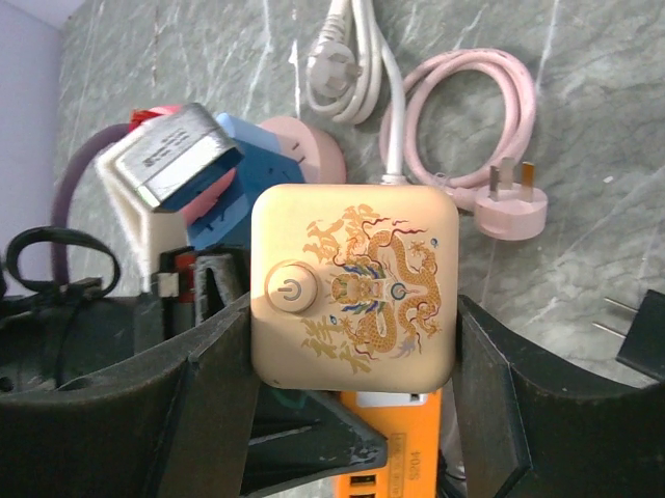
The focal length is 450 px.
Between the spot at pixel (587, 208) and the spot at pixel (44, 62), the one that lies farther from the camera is the spot at pixel (44, 62).
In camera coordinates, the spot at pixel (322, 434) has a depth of 0.201 metres.
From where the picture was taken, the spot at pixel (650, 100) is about 0.204 metres away.
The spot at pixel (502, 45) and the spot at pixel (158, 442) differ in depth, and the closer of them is the spot at pixel (158, 442).
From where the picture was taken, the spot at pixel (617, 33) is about 0.217 metres away.
